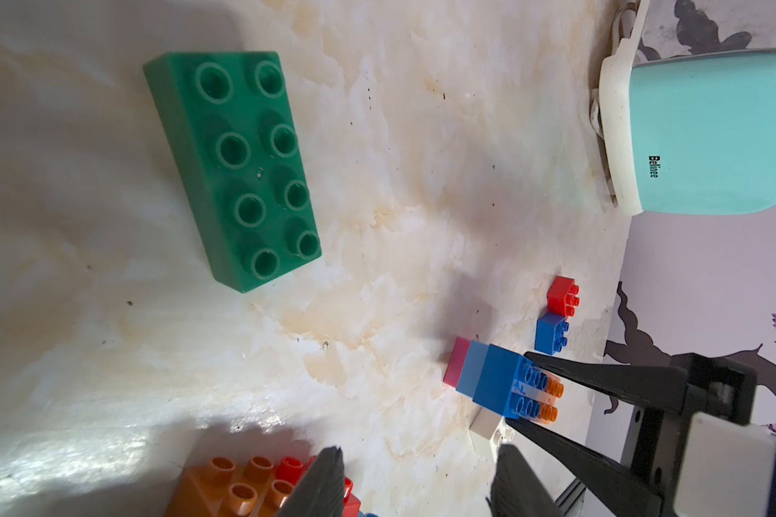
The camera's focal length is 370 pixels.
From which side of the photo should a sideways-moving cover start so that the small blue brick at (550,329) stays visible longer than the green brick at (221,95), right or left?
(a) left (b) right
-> a
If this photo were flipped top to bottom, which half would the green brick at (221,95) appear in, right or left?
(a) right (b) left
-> b
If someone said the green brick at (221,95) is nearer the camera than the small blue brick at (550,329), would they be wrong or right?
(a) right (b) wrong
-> a
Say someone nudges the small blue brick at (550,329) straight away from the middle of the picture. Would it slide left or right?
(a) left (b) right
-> b
